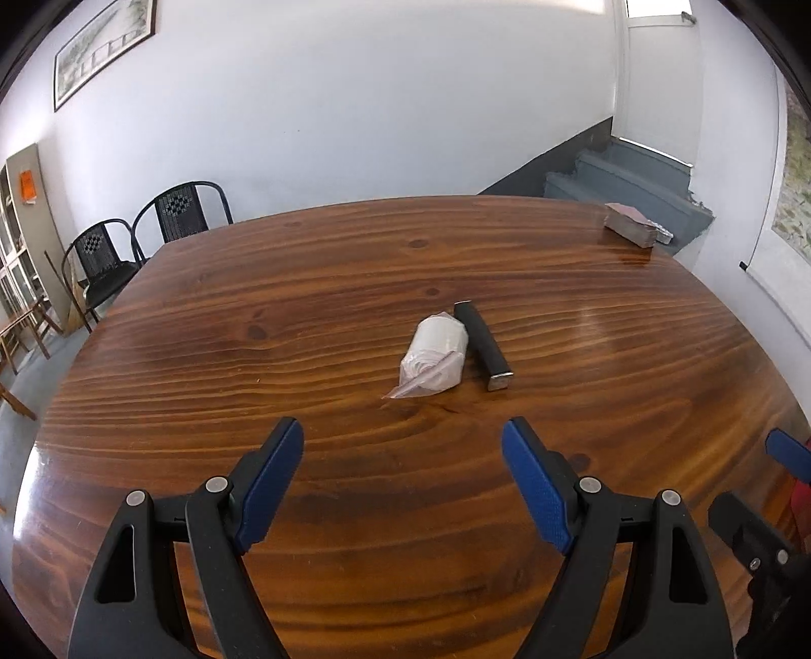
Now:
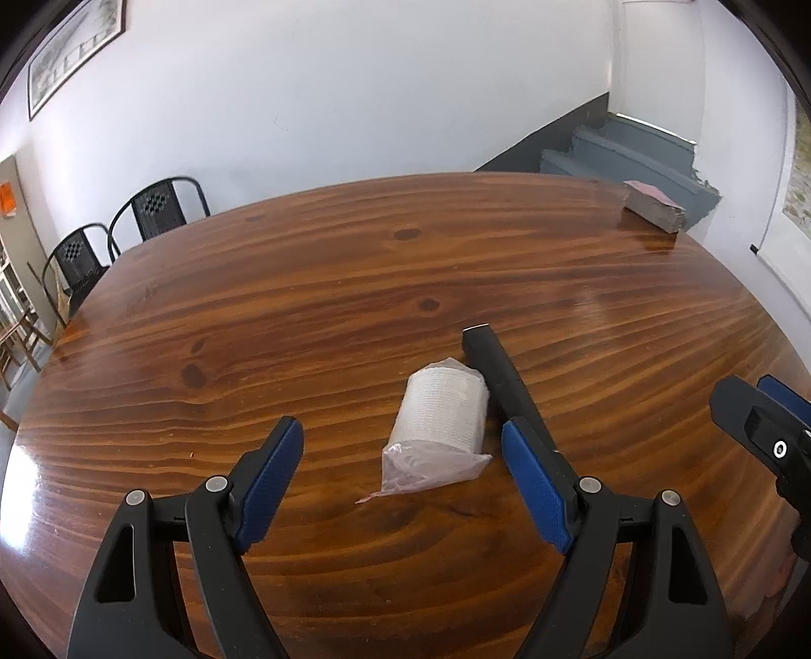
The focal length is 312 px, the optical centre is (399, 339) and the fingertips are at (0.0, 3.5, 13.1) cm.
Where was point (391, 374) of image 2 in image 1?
[405, 332]
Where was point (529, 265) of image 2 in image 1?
[515, 268]
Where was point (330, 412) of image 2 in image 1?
[362, 353]
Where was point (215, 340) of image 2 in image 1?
[272, 310]
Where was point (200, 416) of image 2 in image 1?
[265, 358]
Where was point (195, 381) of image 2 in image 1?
[259, 335]
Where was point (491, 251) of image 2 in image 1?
[483, 258]
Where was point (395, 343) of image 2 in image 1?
[409, 313]
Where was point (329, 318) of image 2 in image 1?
[361, 297]
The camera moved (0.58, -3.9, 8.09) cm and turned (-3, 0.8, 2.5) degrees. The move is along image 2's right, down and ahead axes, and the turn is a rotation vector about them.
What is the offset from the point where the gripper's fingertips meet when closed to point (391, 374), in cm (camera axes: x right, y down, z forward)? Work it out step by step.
Same point in image 1: (405, 332)
Lens distortion: small
Without the rotation = (405, 332) rotated by (3, -0.8, -2.5) degrees = (400, 315)
Parallax in y = 315 - 374 = -59 px
Pixels from centre = 315 - 339 = -24 px
Depth = (focal length * move down - pixels from centre * move ahead) / parallax = (312 * (-3.9) - (-24) * 8.09) / (-59) = (-1216.8 - (-194.16)) / (-59) = -1022.64 / (-59) = 17.3 cm
Right of the camera = (x - centre x) * depth / focal length = (391 - 399) * 17.3 / 312 = -0.4 cm
Down from the camera = (y - centre y) * depth / focal length = (374 - 339) * 17.3 / 312 = 1.9 cm
From the fingertips = (right, down, depth) - fingertips = (-0.4, 1.9, 17.3) - (0.0, 3.5, 13.1) = (-0.4, -1.6, 4.2) cm
Between the fingers? no
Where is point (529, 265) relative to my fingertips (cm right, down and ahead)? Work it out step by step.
Same point in image 1: (515, 268)
Lens distortion: too large to triangulate
Depth ≈ 24.4 cm
Right of the camera ≈ 11.0 cm
Down from the camera ≈ -6.2 cm
From the fingertips = (right, down, depth) - fingertips = (11.0, -6.2, 24.4) - (0.0, 3.5, 13.1) = (11.0, -9.7, 11.3) cm
Between the fingers? no
